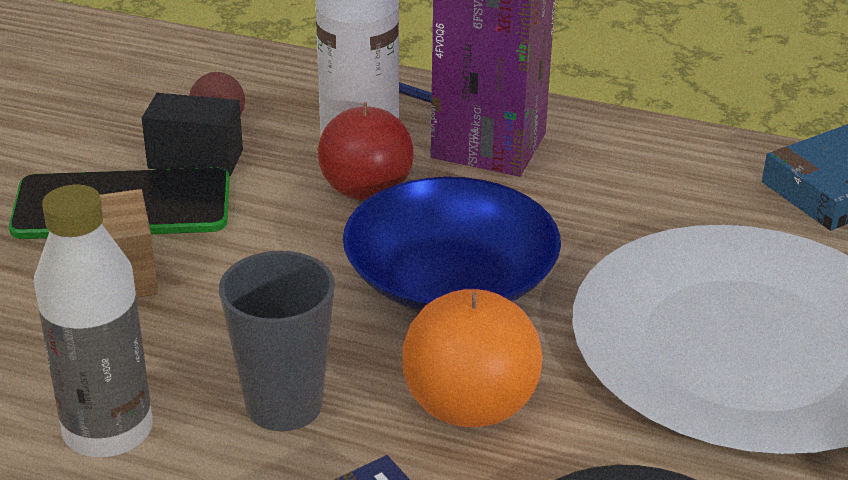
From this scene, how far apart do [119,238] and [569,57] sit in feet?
5.796

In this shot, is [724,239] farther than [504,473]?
Yes

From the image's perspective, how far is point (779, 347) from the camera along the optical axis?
924mm

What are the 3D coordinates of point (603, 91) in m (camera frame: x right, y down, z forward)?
(0.308, -0.255, 2.514)

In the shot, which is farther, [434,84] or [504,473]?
[434,84]

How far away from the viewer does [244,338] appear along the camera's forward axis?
2.684 feet

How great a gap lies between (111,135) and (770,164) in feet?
1.628

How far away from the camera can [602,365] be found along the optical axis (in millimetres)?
892

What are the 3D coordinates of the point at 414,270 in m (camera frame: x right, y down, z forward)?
(-0.006, 0.020, 0.984)

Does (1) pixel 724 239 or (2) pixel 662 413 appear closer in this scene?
(2) pixel 662 413

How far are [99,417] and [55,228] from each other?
4.85 inches

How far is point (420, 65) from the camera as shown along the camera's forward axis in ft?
8.465

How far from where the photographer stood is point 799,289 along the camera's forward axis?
0.969 metres

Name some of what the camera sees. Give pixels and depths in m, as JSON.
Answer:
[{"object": "bowl", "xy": [450, 240], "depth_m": 1.012}, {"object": "cup", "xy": [279, 345], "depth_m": 0.815}]

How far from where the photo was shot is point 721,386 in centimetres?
89.4

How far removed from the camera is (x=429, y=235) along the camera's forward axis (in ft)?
3.328

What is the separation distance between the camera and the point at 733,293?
96.8 centimetres

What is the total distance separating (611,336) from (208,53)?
482 mm
